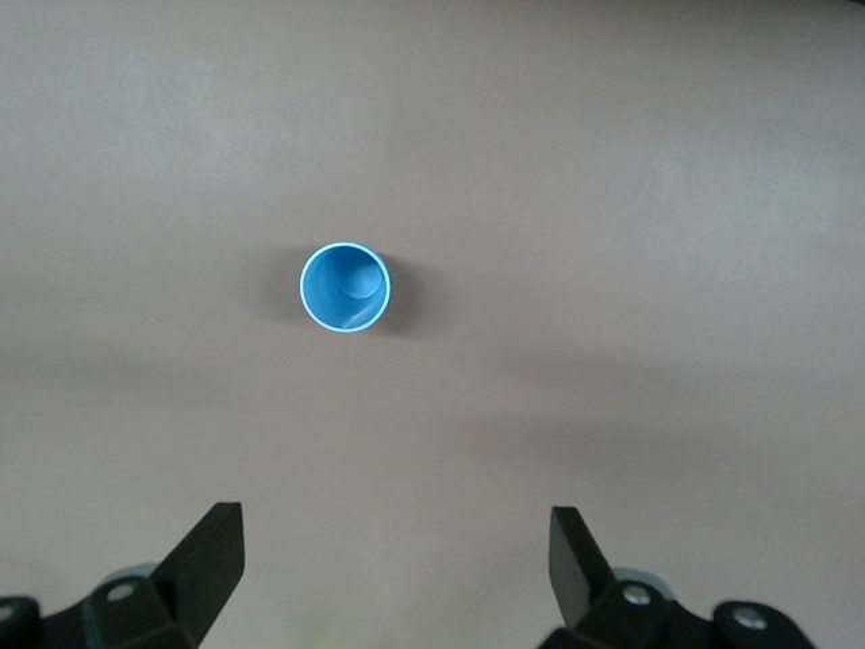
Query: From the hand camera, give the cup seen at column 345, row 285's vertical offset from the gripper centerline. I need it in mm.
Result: To line the gripper up with the cup seen at column 345, row 285 in its own frame, it must move 57 mm up.
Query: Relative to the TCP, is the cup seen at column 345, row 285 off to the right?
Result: No
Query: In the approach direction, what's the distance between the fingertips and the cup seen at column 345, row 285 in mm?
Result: Only counting the approach direction, the cup seen at column 345, row 285 is forward of the fingertip plane by 403 mm.
